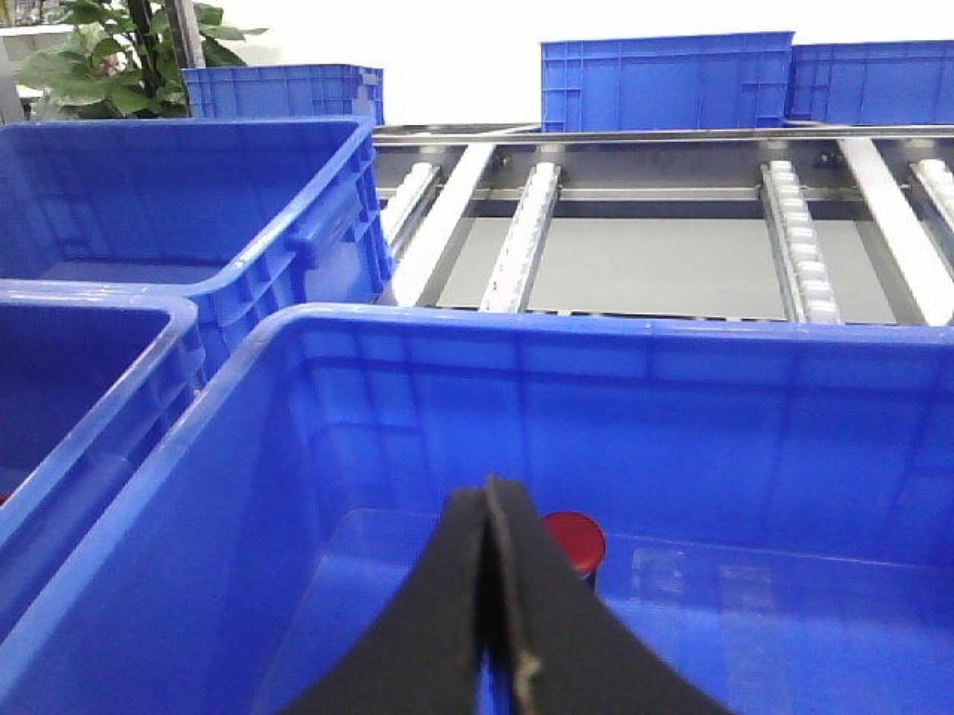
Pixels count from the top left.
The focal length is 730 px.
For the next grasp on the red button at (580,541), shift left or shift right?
Right.
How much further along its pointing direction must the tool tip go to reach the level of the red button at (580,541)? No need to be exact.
Approximately 22 centimeters.
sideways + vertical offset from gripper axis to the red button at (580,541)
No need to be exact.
Right: 5 centimeters and down: 16 centimeters.
